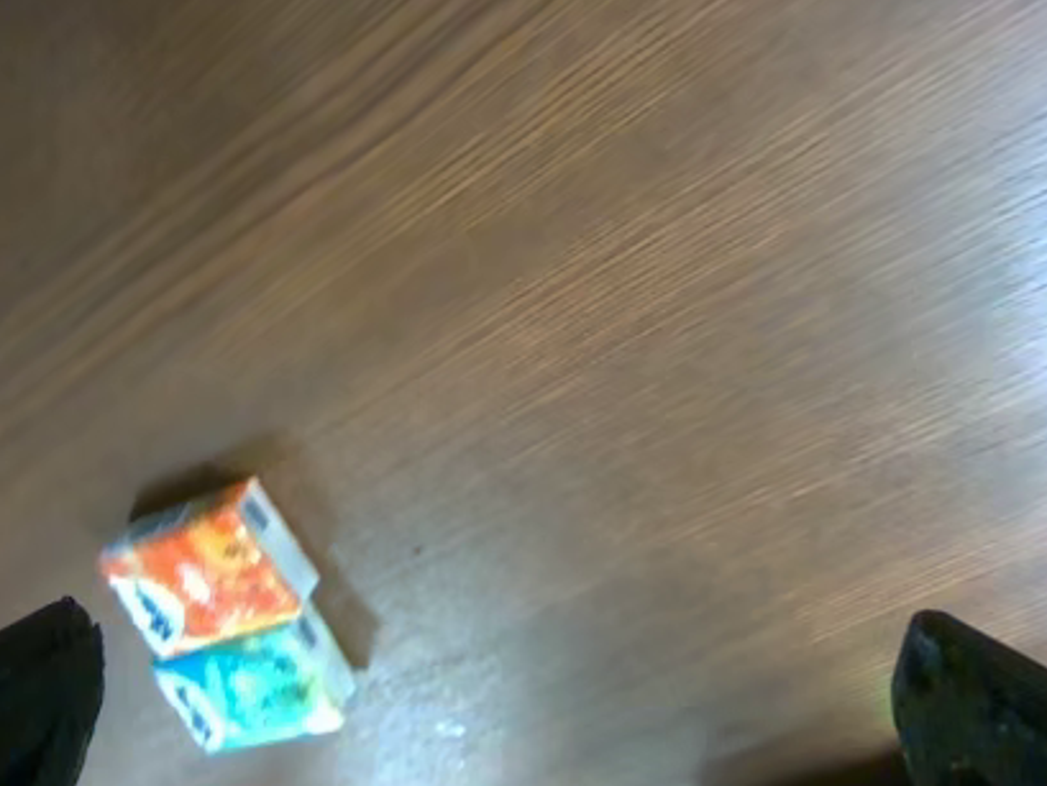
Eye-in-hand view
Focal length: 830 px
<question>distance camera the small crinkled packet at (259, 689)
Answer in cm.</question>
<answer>Roughly 33.7 cm</answer>
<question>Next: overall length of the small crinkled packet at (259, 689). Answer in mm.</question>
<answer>Roughly 76 mm</answer>
